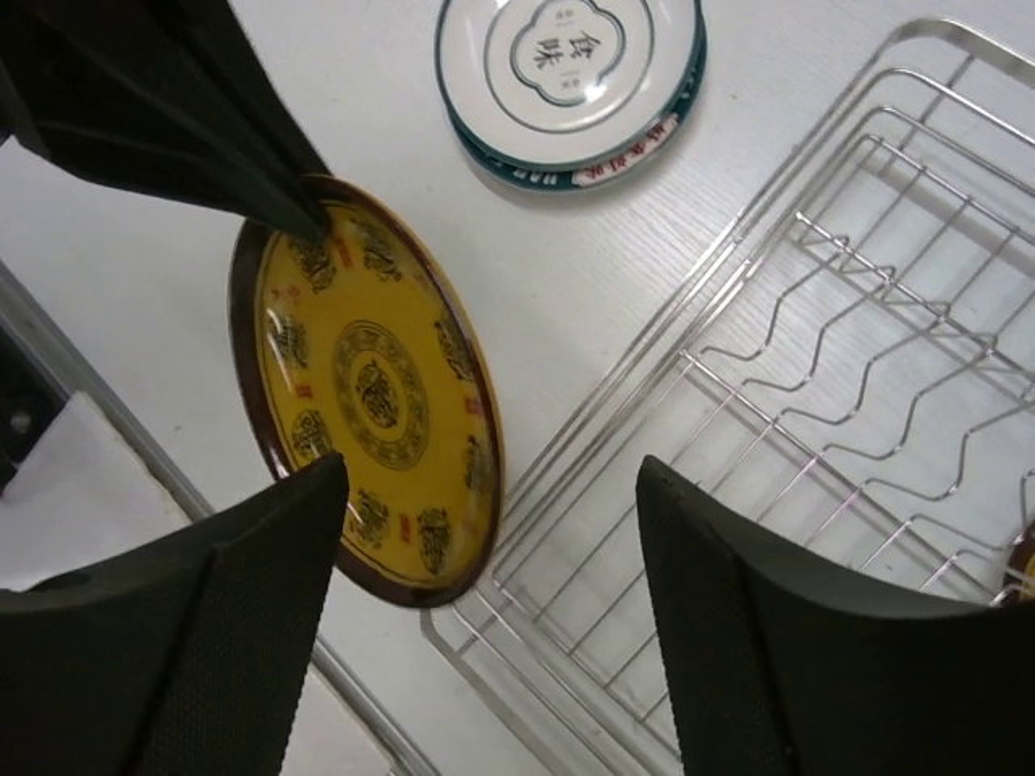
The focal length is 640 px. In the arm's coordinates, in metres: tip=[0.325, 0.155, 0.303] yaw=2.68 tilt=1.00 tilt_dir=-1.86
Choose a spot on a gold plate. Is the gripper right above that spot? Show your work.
Gold plate: at (358, 356)
Going straight down, the gripper lands at: (619, 459)
Offset right in the image ≈ -0.069 m
Offset up in the image ≈ 0.037 m
Image right, in the arm's axes = (cos(yaw), sin(yaw)) = (cos(2.68), sin(2.68)) = (-0.895, 0.445)
Image up, in the arm's axes = (-sin(yaw), cos(yaw)) = (-0.445, -0.895)
Move = offset right · image right + offset up · image up = -0.069 · (-0.895, 0.445) + 0.037 · (-0.445, -0.895) = (0.045, -0.064) m
New position = tip + move = (0.325, 0.155) + (0.045, -0.064) = (0.370, 0.091) m
Distance to move = √(0.045² + (-0.064)²) = 0.078 m
Lined up (within 0.02 m)? 0.078 ≥ 0.02, so no
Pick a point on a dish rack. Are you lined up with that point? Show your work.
Dish rack: at (835, 371)
Going straight down, the gripper lands at: (619, 459)
Offset right in the image ≈ 0.136 m
Offset up in the image ≈ 0.057 m
Image right, in the arm's axes = (cos(yaw), sin(yaw)) = (cos(2.68), sin(2.68)) = (-0.895, 0.445)
Image up, in the arm's axes = (-sin(yaw), cos(yaw)) = (-0.445, -0.895)
Move = offset right · image right + offset up · image up = 0.136 · (-0.895, 0.445) + 0.057 · (-0.445, -0.895) = (-0.147, 0.010) m
New position = tip + move = (0.325, 0.155) + (-0.147, 0.010) = (0.178, 0.165) m
Distance to move = √((-0.147)² + 0.010²) = 0.147 m
Lined up (within 0.02 m)? 0.147 ≥ 0.02, so no
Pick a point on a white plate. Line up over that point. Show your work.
White plate: at (552, 84)
Going straight down, the gripper lands at: (619, 459)
Offset right in the image ≈ -0.042 m
Offset up in the image ≈ 0.257 m
Image right, in the arm's axes = (cos(yaw), sin(yaw)) = (cos(2.68), sin(2.68)) = (-0.895, 0.445)
Image up, in the arm's axes = (-sin(yaw), cos(yaw)) = (-0.445, -0.895)
Move = offset right · image right + offset up · image up = -0.042 · (-0.895, 0.445) + 0.257 · (-0.445, -0.895) = (-0.077, -0.249) m
New position = tip + move = (0.325, 0.155) + (-0.077, -0.249) = (0.248, -0.094) m
Distance to move = √((-0.077)² + (-0.249)²) = 0.261 m
Lined up before the move (within 0.02 m)? 0.261 ≥ 0.02, so no
